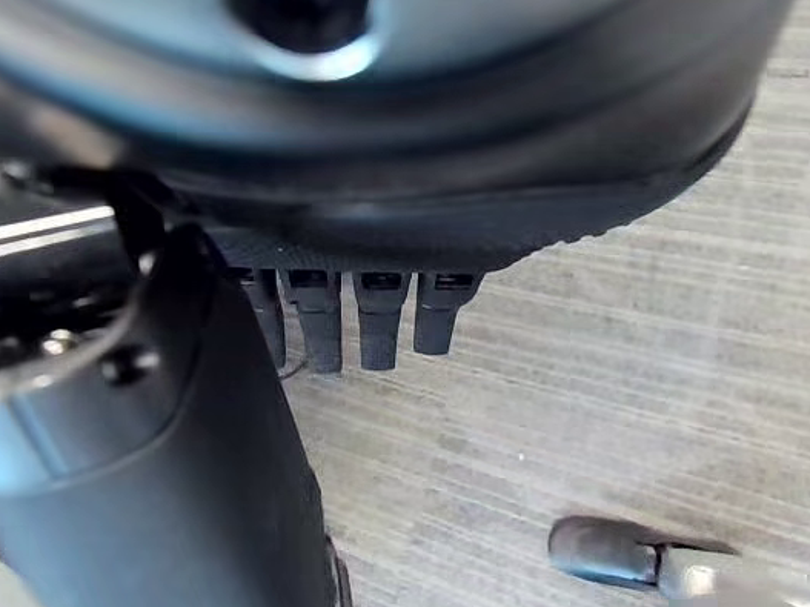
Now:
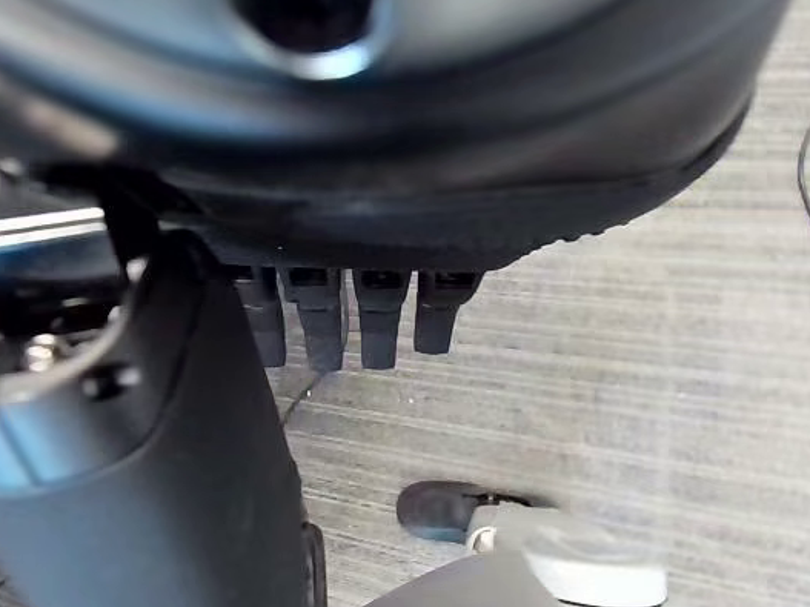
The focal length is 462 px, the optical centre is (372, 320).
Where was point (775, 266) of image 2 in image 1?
[797, 125]
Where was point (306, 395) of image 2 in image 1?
hidden
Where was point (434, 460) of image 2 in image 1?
hidden
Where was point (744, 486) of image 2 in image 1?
[722, 333]
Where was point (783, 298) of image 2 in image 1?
[798, 158]
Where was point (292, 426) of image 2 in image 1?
hidden
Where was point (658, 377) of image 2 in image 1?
[660, 230]
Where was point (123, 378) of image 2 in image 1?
moved
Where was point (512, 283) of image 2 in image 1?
hidden
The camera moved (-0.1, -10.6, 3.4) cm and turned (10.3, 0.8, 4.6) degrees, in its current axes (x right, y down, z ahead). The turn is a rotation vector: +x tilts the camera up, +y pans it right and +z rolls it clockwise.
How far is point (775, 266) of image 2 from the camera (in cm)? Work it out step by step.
Match in image 1: (797, 125)
Lens distortion: small
Corrected for the turn = (797, 125) rotated by (-10.3, -0.8, -4.6) degrees = (747, 188)
Shift in y = 188 - 266 = -78 px
Pixels from centre = 188 - 320 = -132 px
Depth = (focal length * move down - pixels from centre * move ahead) / shift = (462 * (-10.6) - (-132) * 3.4) / (-78) = (-4897.2 - (-448.8)) / (-78) = -4448.4 / (-78) = 57.0 cm
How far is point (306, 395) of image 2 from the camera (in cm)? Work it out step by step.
Match in image 1: hidden, so can't triangulate
Estimated depth: about 75.0 cm
